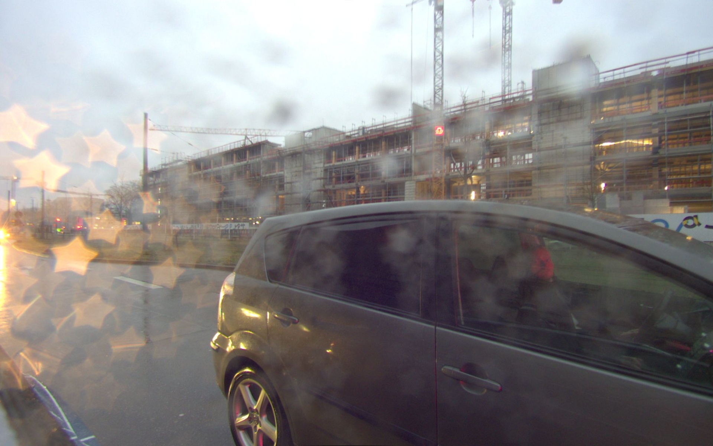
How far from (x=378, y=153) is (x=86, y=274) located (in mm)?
54956

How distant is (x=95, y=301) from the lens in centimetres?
742

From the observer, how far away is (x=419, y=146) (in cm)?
5435

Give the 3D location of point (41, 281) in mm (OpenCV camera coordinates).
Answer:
(-8749, 1629, 10472)

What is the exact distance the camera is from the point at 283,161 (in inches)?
2975

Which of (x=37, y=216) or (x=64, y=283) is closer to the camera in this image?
(x=64, y=283)

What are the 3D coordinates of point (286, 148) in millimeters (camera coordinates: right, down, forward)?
(-12804, -13996, 73036)

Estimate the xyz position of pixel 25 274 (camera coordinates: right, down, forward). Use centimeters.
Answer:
(-1042, 166, 1187)

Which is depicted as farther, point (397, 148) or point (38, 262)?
point (397, 148)

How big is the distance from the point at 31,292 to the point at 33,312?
104 inches

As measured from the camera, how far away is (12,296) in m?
8.05

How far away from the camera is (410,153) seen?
53805 millimetres

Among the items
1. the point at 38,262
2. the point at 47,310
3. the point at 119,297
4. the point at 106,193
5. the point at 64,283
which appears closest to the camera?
the point at 47,310

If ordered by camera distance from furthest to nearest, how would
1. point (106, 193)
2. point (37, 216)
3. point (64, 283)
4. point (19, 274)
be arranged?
point (37, 216)
point (106, 193)
point (19, 274)
point (64, 283)

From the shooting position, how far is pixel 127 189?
1198 inches

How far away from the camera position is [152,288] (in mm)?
8819

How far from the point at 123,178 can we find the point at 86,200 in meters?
10.4

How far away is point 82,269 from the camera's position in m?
13.4

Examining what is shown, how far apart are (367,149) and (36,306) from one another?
6052cm

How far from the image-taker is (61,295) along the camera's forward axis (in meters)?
8.10

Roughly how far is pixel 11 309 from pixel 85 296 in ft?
4.45

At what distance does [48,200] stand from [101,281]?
2095 inches
